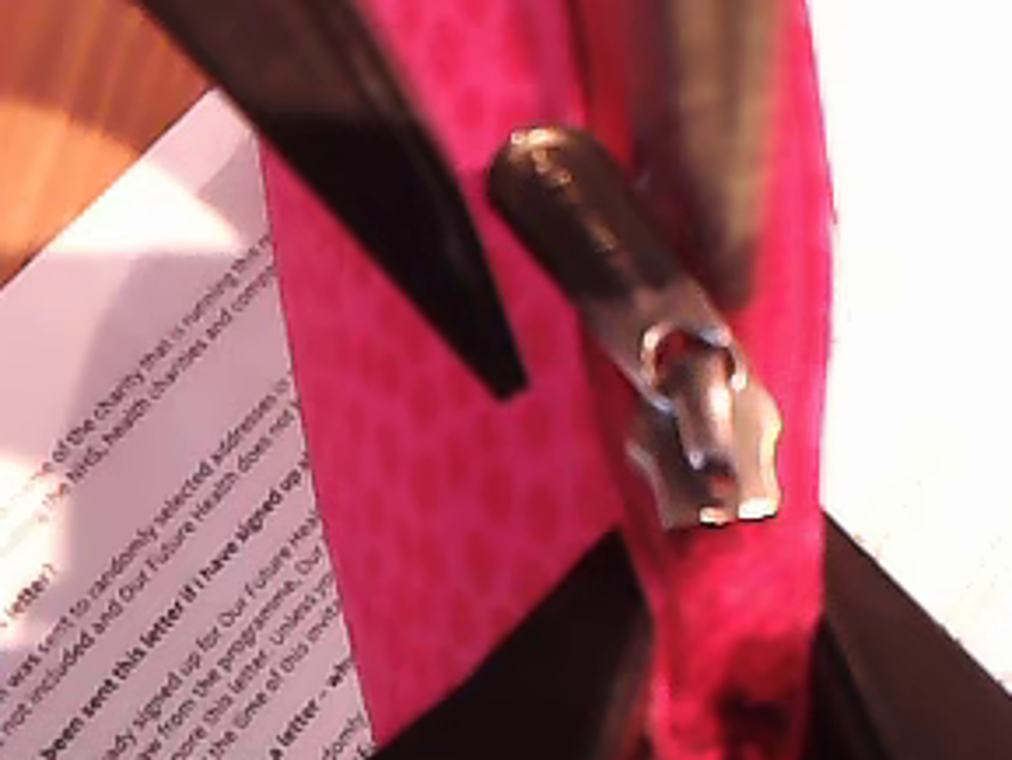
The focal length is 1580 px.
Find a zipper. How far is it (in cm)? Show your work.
Location: (583, 215)
Endpoints: (539, 127), (748, 519)
Size in pixels = sqrt((748 - 539)^2 + (519 - 127)^2) = 444 px
Real size ≈ 3.1 cm
Distance from the camera = focal length * real size / size in pixels = 1580 * 3.1 / 444 = 11.0 cm
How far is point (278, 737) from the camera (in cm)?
28.4
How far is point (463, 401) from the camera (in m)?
0.151
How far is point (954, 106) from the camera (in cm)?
36.0
